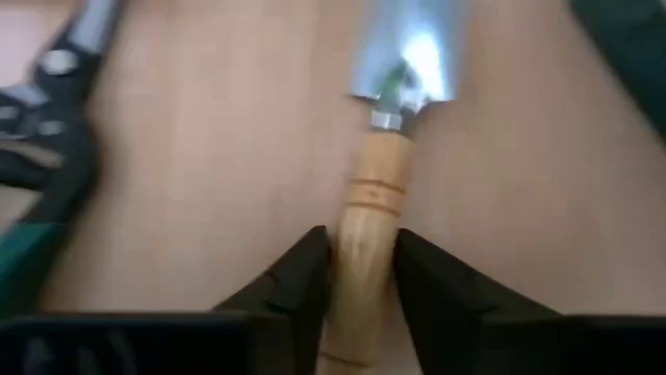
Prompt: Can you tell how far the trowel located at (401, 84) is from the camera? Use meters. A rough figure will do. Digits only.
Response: 0.11

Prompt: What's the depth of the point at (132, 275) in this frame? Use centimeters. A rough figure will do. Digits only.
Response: 10

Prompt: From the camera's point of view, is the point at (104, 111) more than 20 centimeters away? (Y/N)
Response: N

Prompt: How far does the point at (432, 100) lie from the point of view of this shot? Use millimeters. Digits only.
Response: 109

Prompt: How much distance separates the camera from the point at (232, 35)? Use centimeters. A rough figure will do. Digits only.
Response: 12

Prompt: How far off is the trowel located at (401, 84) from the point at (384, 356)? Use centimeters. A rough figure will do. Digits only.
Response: 8

